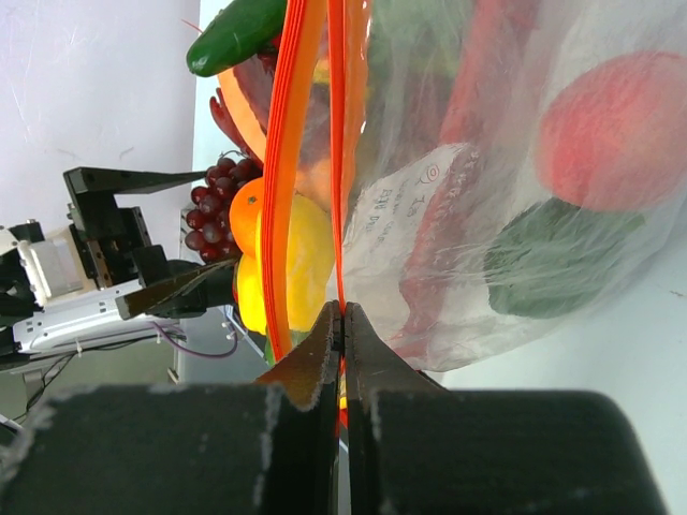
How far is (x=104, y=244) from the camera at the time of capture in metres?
0.39

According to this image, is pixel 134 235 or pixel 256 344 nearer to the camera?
pixel 134 235

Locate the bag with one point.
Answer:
(462, 215)

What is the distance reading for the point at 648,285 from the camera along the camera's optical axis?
26.9 cm

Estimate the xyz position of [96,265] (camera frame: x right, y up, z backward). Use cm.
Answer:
(-21.9, -1.1, -36.4)

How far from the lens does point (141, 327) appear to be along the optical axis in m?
0.98

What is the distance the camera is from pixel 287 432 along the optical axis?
0.136 ft

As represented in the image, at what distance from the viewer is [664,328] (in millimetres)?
264

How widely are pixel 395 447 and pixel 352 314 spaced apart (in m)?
0.10

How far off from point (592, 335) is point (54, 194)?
903 millimetres

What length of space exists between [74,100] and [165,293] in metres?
0.58

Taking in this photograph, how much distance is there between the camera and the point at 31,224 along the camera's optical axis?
31.4 centimetres

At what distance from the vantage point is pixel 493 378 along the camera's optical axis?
36.5cm

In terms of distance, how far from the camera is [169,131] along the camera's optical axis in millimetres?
880

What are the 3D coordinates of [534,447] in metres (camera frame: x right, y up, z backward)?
(0.014, -0.015, -0.032)

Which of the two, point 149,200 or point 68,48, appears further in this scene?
point 149,200

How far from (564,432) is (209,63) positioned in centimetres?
36.5

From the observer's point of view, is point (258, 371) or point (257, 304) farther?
point (258, 371)
